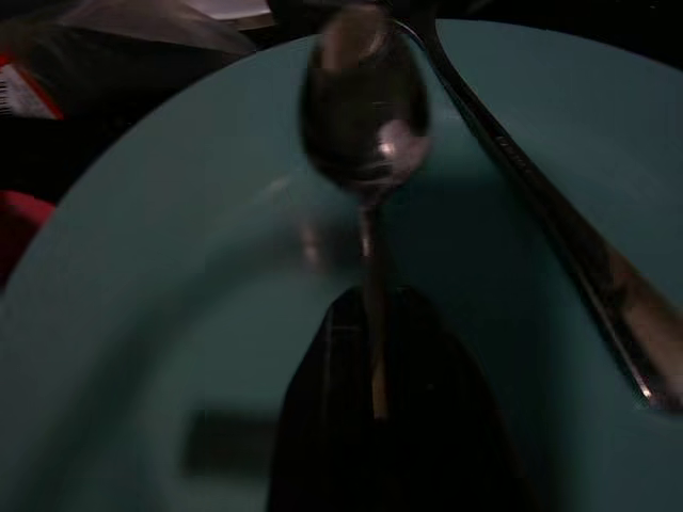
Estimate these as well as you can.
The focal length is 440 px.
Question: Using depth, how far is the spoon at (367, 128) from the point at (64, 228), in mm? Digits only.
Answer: 86

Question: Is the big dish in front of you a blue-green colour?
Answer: Yes, the big dish is blue-green.

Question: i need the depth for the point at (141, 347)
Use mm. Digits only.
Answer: 117

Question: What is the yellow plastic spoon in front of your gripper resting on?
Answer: The spoon is shiny metal, not yellow plastic.

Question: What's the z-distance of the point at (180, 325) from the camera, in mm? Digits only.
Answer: 121

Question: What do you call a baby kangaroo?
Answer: A baby kangaroo is called a joey.

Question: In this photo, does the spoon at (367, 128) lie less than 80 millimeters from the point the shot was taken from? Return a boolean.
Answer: false

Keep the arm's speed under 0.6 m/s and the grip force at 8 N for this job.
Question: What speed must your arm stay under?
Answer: My arm must stay under 0.6 m/s.

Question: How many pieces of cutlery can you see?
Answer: Two.

